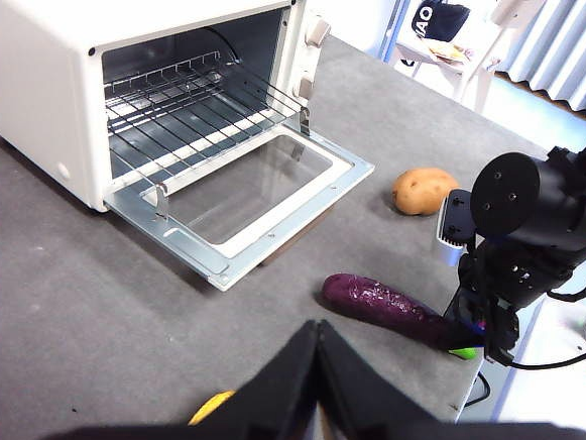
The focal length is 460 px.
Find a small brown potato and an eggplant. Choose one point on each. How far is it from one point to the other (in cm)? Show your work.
Small brown potato: pixel (420, 192), depth ≈ 59.0 cm
Eggplant: pixel (361, 298), depth ≈ 45.9 cm
Gap across the image ≈ 15.0 cm
Depth gap = 59.0 - 45.9 = 13.1 cm
Distance = √(gap across the image² + depth gap²) = √(15.0² + 13.1²) = 19.9 cm
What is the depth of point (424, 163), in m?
0.724
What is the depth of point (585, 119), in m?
3.015
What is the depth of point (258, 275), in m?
0.491
